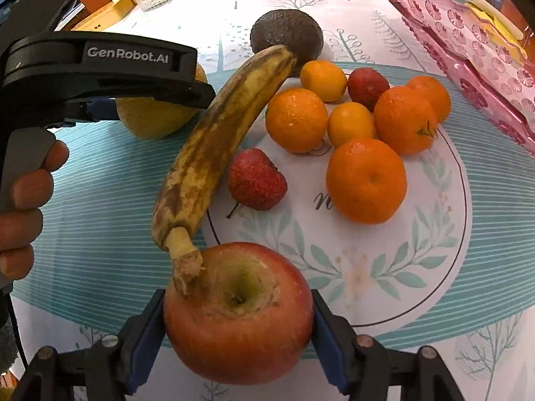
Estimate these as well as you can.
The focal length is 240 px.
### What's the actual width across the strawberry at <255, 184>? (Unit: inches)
1.2 in.

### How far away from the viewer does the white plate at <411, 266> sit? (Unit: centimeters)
11.3 cm.

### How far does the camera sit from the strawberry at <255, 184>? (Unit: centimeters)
12.3 cm.

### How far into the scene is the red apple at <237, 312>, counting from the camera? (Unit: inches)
3.2 in.

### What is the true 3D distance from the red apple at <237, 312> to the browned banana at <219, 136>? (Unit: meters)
0.089 m.

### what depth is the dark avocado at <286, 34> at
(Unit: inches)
4.6 in.

